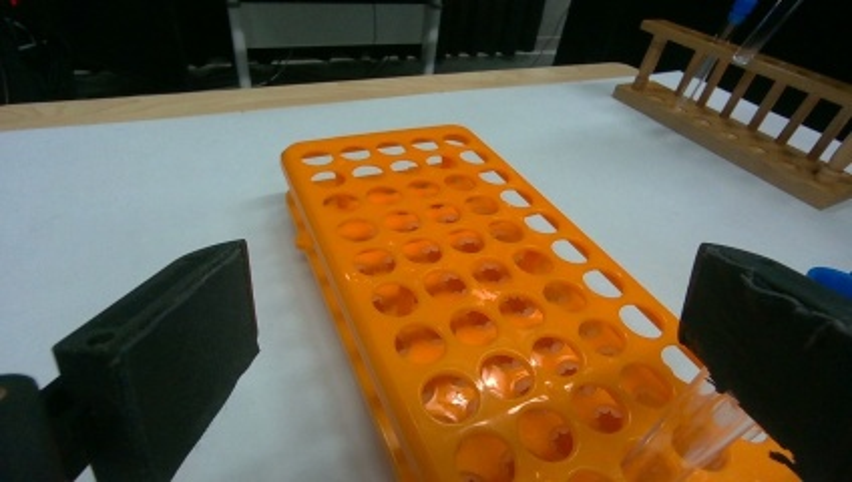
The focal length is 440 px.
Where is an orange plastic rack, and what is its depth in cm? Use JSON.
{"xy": [509, 340], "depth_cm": 16.2}
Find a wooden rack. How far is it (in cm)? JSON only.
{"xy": [812, 177], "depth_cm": 38.0}
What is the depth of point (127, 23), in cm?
141.5
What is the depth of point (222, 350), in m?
0.075
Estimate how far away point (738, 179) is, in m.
0.393
